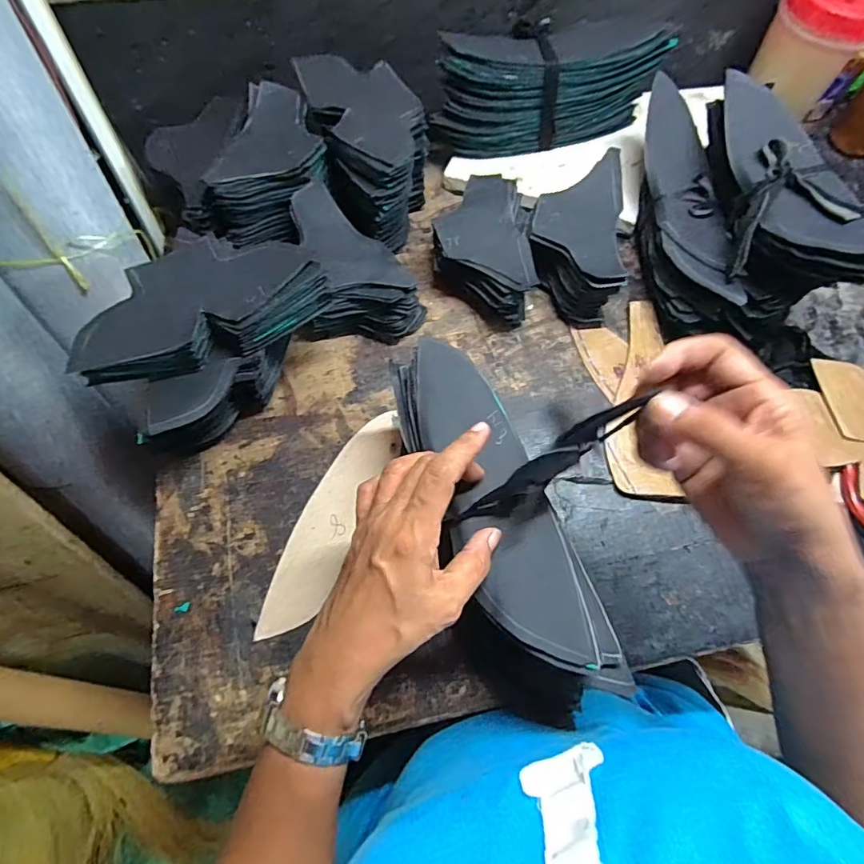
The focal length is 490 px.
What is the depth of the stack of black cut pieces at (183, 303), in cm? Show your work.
Edge pixels: (69, 355), (325, 276)
Physical size ≈ 22.1 cm
Apparent size = √((325 - 69)² + (355 - 276)²) = 268 px
Distance from the camera = focal length · physical size / apparent size = 490 · 22.1 / 268 = 40.4 cm
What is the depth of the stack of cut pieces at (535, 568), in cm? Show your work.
Edge pixels: (395, 369), (571, 723)
Physical size ≈ 25.9 cm
Apparent size = √((571 - 395)² + (723 - 369)²) = 395 px
Distance from the camera = focal length · physical size / apparent size = 490 · 25.9 / 395 = 32.1 cm
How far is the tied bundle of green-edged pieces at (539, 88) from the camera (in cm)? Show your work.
Edge pixels: (437, 61), (679, 41)
Physical size ≈ 26.6 cm
Apparent size = √((679 - 437)² + (61 - 41)²) = 243 px
Distance from the camera = focal length · physical size / apparent size = 490 · 26.6 / 243 = 53.6 cm
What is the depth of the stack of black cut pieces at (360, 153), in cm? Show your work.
Edge pixels: (330, 54), (395, 252)
Physical size ≈ 22.1 cm
Apparent size = √((395 - 330)² + (252 - 54)²) = 208 px
Distance from the camera = focal length · physical size / apparent size = 490 · 22.1 / 208 = 52.1 cm
